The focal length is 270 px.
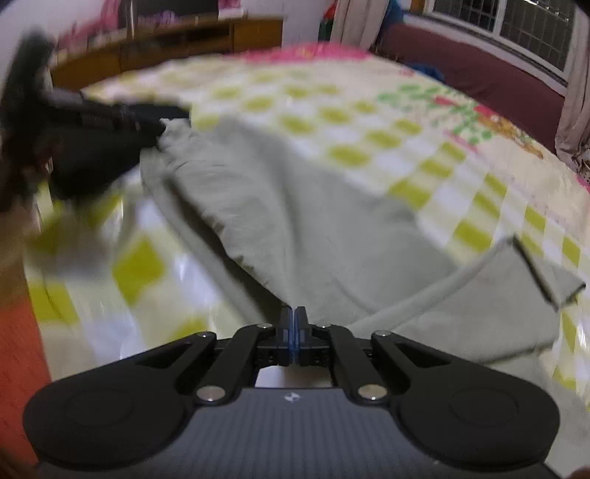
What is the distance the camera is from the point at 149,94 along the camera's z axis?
1.988 feet

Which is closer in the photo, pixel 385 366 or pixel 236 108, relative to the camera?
pixel 385 366

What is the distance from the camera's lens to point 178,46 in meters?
1.09

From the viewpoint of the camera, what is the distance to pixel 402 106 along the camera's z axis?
61.1 centimetres

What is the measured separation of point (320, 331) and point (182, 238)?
8.28 inches

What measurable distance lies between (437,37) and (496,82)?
58.4cm

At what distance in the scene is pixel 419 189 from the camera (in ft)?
1.22

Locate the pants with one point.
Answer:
[295, 206]

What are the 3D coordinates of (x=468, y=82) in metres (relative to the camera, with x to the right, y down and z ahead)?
(1.293, -1.211, 1.421)

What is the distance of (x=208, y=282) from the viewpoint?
0.24 m

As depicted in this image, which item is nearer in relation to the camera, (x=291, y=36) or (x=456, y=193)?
(x=456, y=193)

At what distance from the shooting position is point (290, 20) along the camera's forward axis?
175.9 centimetres

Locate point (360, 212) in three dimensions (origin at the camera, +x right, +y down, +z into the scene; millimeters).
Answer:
(69, -36, 265)

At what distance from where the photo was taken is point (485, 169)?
0.46 m

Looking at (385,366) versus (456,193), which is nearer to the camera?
(385,366)

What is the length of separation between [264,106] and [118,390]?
54.7 centimetres

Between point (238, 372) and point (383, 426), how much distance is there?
38 millimetres

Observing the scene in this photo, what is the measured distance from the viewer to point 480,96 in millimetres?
1398
